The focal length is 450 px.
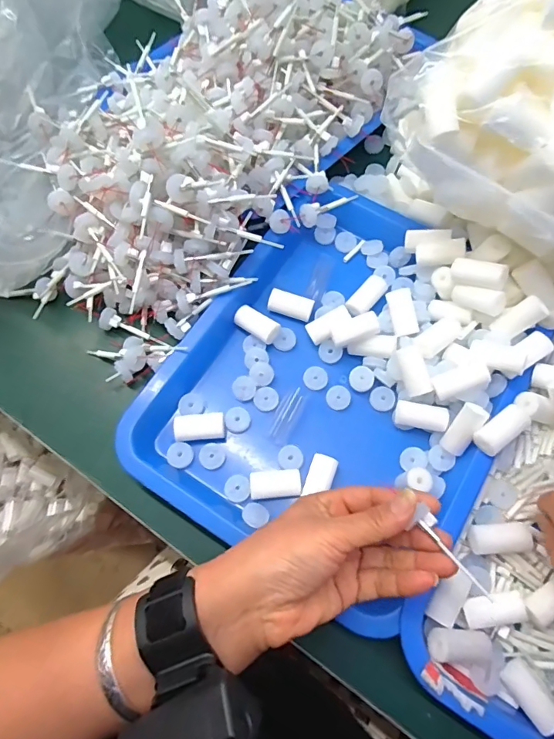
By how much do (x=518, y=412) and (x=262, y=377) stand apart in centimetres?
20.5

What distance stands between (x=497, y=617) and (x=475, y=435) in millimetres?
127

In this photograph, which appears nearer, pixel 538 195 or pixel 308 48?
pixel 538 195

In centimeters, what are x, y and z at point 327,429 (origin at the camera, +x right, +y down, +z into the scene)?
(4.3, 5.1, 38.5)

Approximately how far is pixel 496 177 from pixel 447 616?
1.022ft

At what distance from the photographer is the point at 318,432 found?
1.258 feet

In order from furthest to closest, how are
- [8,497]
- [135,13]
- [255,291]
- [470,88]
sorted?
[8,497] > [135,13] > [255,291] > [470,88]

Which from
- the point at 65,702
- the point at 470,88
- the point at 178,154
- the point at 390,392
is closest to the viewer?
the point at 65,702

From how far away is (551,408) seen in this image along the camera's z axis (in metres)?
0.35

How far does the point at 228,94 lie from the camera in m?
0.42

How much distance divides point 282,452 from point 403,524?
0.13 metres

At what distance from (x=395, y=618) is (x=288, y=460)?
136mm

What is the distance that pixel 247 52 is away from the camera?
412 millimetres

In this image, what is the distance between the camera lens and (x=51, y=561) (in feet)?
2.40

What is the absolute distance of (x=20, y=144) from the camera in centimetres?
43.4

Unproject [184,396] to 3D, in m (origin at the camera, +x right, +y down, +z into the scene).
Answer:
(-0.081, 0.023, 0.389)

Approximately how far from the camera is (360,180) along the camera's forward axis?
1.516 feet

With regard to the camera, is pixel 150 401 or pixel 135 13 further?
pixel 135 13

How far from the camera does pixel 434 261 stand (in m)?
0.39

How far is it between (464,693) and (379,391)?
0.22 metres

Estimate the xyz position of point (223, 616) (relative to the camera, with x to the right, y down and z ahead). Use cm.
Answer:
(-3.0, 13.7, 24.9)

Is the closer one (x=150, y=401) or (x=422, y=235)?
(x=150, y=401)

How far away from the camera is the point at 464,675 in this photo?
0.31 m
